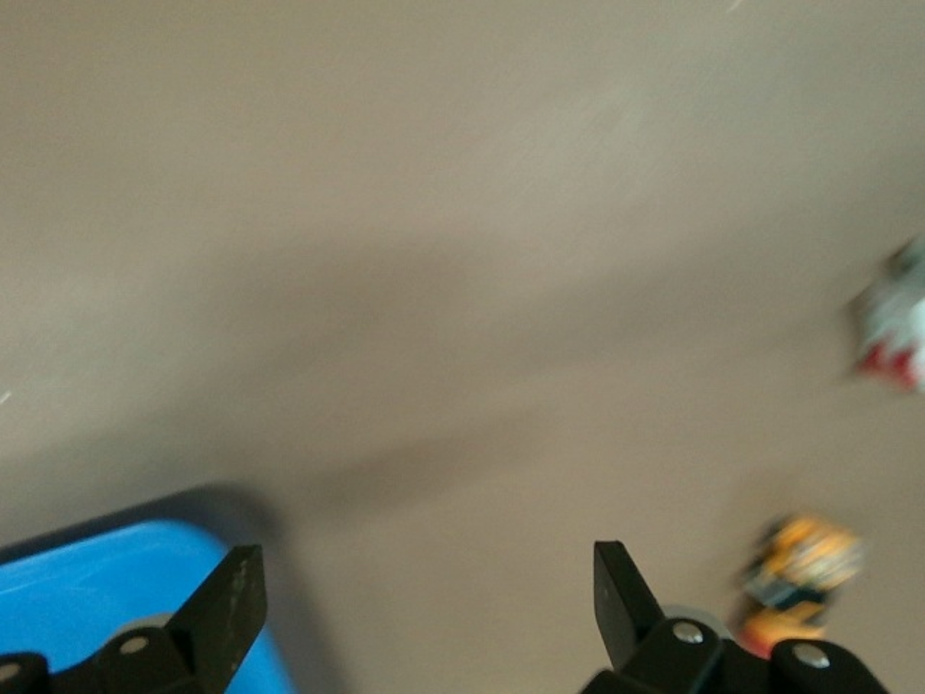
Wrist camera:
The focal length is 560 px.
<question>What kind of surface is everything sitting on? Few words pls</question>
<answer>Plain beige-grey surface</answer>
<question>Relative to my gripper, is the point seen at (896, 326) on the left or the right?</question>
<answer>Right</answer>
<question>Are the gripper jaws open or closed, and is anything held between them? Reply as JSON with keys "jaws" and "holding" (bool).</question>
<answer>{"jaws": "open", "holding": false}</answer>
<question>how far left-right is the point seen at (802, 571) relative to the hand
Measure in centimeters.</question>
<answer>Right 19.1 cm</answer>
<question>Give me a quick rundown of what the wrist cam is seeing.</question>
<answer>Two black gripper fingers come in from the bottom edge, with a bright blue, dark-rimmed item with a rounded corner behind the left one. On the right there's a blurry orange, yellow and black object near the right finger, and a blurry grey-white and red one cut off by the frame edge. The rest is mostly bare surface with soft shadows.</answer>
<question>How far does the arm still need to advance before the fingertips are even with the point seen at (896, 326)? Measure in centimeters.</question>
<answer>11.3 cm</answer>
